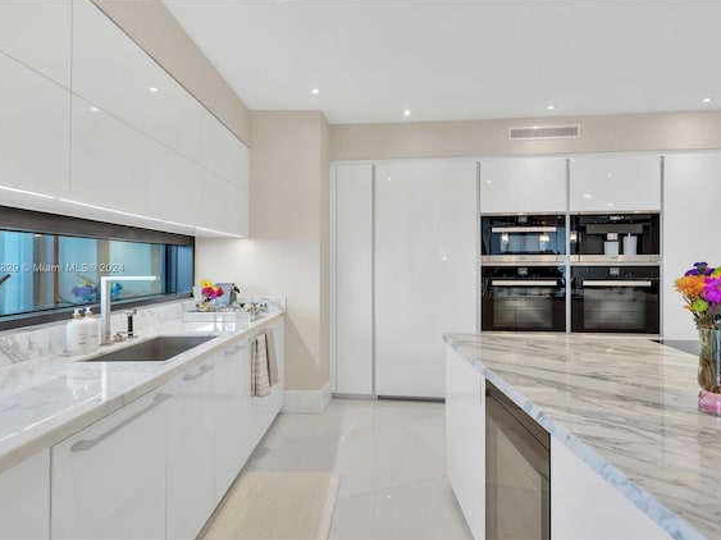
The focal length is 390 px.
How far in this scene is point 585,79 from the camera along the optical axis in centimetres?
300

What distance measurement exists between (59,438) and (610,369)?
6.00 feet

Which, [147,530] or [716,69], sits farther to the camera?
[716,69]

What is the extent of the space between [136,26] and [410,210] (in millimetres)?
2545

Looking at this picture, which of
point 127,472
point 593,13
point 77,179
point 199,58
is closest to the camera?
point 127,472

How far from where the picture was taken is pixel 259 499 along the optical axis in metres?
2.21

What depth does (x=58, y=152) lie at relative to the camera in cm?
146

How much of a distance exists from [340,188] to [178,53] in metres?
1.84

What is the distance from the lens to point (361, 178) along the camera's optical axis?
3884 millimetres

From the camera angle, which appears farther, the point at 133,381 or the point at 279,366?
the point at 279,366

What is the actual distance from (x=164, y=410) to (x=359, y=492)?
1326 mm

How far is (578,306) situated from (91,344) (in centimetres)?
380

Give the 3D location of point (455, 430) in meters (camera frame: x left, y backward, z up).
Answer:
(-0.50, -2.04, -0.85)

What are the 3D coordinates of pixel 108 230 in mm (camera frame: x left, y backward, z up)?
(1531, -2401, 239)

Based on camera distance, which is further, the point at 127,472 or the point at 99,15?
the point at 99,15

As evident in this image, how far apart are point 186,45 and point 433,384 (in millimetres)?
3379

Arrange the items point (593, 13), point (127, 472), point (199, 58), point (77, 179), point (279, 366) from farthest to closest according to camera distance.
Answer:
point (279, 366), point (199, 58), point (593, 13), point (77, 179), point (127, 472)

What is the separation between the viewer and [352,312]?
3.88 m

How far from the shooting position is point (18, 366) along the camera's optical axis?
157cm

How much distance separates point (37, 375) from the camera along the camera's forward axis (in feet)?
4.71

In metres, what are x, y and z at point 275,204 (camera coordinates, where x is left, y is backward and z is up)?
(0.77, -3.56, 0.60)

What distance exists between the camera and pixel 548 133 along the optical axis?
3.70 m

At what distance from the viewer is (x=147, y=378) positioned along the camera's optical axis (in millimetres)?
1398
